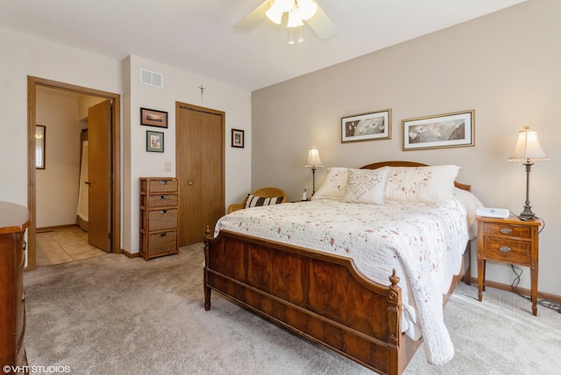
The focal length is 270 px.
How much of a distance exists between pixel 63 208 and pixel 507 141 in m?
7.16

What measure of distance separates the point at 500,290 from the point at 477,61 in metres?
2.23

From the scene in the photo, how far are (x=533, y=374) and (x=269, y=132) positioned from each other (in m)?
4.07

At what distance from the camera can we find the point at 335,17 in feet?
8.50

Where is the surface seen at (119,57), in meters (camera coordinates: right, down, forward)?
(-2.13, -1.72, 3.56)

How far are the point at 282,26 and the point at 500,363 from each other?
3205 millimetres

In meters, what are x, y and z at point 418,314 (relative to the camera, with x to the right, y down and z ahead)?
(0.63, 0.58, 1.23)

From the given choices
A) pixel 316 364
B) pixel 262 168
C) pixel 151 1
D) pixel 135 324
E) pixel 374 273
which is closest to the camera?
pixel 374 273

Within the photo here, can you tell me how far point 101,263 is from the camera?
330cm

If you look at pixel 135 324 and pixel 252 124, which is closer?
pixel 135 324

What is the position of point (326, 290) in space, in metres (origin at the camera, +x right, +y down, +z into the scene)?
(0.25, 0.55, 1.45)

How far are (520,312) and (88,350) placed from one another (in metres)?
3.13

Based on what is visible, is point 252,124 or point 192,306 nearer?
point 192,306

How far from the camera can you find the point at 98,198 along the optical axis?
3961 mm

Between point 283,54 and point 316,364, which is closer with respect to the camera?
point 316,364

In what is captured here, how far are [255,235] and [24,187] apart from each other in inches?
116

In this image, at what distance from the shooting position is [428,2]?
239 cm

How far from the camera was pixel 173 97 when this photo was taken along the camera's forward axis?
12.8 feet

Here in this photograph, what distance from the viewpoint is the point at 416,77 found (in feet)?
10.0

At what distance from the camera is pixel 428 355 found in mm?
1206

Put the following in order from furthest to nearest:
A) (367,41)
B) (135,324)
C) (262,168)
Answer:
(262,168)
(367,41)
(135,324)

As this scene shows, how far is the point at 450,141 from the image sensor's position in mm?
2834

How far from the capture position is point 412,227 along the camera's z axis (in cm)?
151
